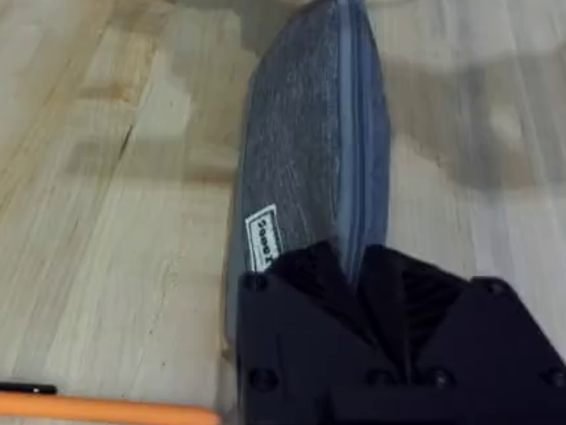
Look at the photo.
Between point (272, 396) and the small white label at (263, 236), the lens is nearest to point (272, 396).
Point (509, 376) has a depth from the camera of 4in.
From the lens, point (165, 232) is about 11in away.
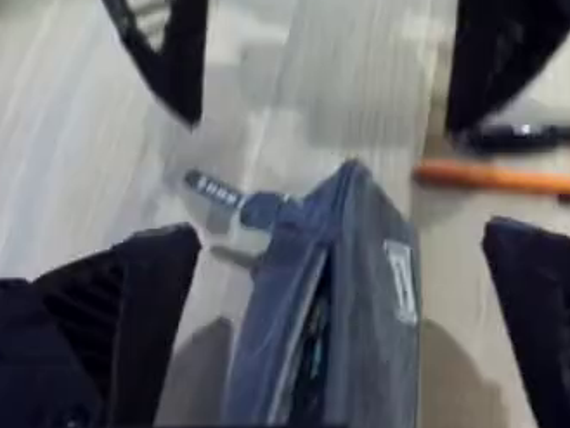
Between the orange pen at (537, 186) and the bag at (331, 321), the lens is nearest to the bag.
Point (227, 200) has a depth from the camera of 14in.
From the lens, point (182, 125) is about 14in away.
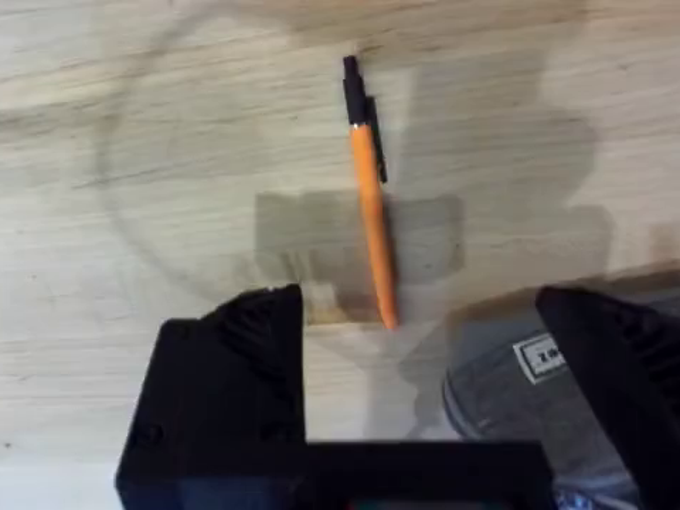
Between point (58, 233) and the bag at (522, 383), the lens is nearest to the bag at (522, 383).
Point (104, 315) has a depth from the camera of 12in.
From the lens, point (16, 53) is about 10in away.
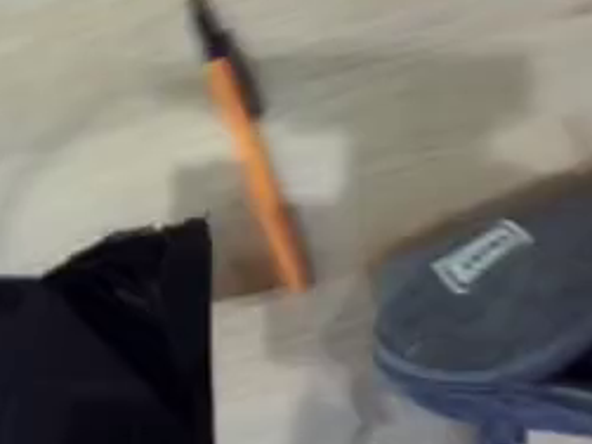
Between point (571, 327) and point (262, 187), the lens is nearest to point (571, 327).
The orange pen at (251, 152) has a depth from the camera of 16in.
From the lens, point (562, 53) is about 16in away.
